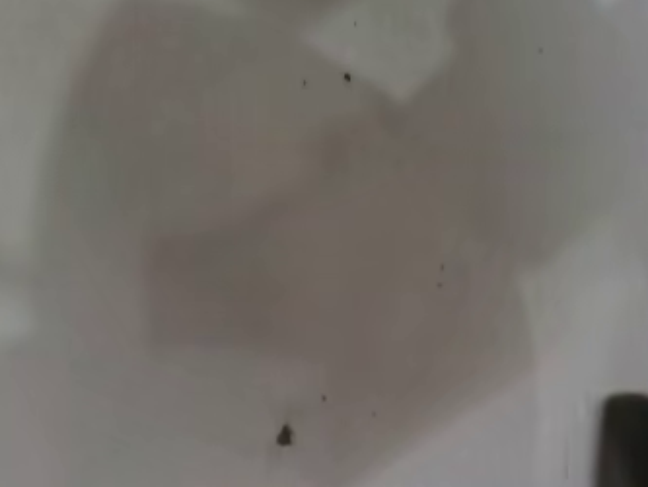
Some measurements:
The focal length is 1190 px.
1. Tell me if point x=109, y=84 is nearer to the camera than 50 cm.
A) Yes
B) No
A
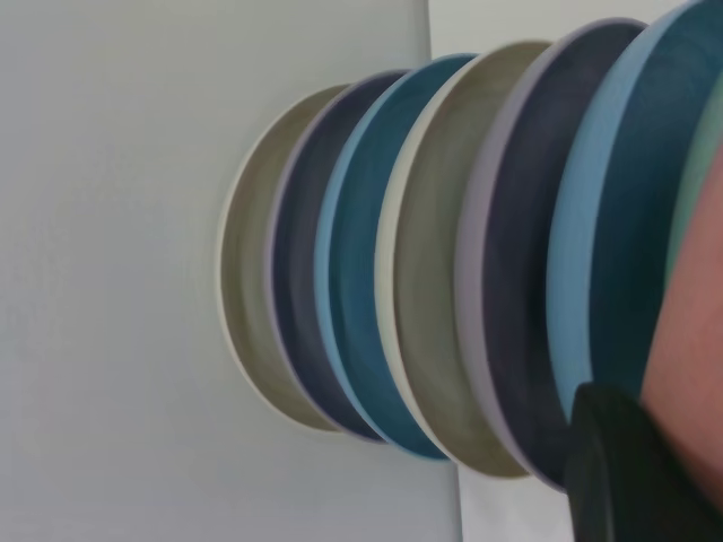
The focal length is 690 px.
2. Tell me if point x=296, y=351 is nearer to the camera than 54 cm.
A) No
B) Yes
B
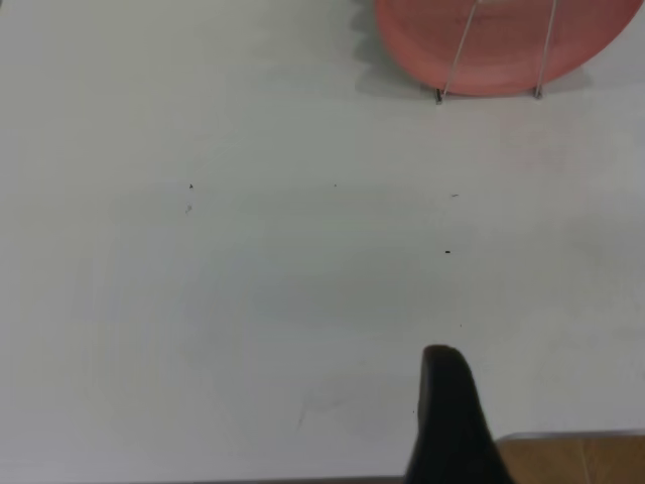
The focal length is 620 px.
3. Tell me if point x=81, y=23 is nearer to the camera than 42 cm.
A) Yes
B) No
B
